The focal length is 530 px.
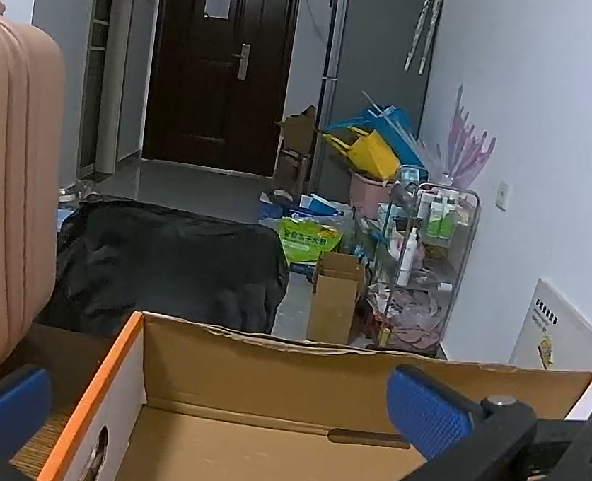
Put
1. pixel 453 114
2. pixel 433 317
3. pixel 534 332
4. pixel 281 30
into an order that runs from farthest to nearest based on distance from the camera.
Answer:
pixel 281 30 > pixel 453 114 > pixel 433 317 > pixel 534 332

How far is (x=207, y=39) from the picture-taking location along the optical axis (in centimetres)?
428.2

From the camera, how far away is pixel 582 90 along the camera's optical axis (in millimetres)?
1208

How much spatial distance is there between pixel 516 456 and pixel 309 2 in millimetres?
4596

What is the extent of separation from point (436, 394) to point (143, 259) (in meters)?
1.023

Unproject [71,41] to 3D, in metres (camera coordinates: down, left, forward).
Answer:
(-1.146, 1.246, 2.668)

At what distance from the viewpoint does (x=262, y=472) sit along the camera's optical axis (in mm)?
294

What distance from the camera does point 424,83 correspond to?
2729 mm

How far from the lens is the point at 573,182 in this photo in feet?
4.036

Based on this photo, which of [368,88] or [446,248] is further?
[368,88]

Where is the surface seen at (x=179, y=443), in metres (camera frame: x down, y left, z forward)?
(0.124, 0.068, 0.301)

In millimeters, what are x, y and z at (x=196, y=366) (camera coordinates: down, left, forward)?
(79, 61, 321)

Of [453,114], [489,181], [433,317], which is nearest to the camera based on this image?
[489,181]

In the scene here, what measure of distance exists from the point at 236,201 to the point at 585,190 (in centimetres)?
290.4

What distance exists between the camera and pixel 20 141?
0.270 meters

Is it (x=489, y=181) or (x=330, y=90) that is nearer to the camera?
(x=489, y=181)

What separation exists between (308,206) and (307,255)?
37.3 centimetres

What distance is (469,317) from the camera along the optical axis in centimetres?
176.0

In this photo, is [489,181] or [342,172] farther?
[342,172]

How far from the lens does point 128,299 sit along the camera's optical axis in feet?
3.508

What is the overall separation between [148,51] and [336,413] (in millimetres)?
4443

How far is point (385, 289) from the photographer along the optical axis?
2003mm

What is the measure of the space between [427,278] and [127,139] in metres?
3.163
